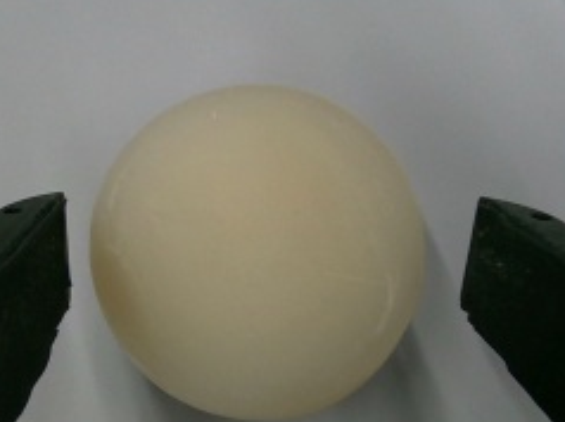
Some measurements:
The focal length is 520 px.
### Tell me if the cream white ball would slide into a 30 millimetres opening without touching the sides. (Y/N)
N

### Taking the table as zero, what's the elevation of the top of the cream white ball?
38 millimetres

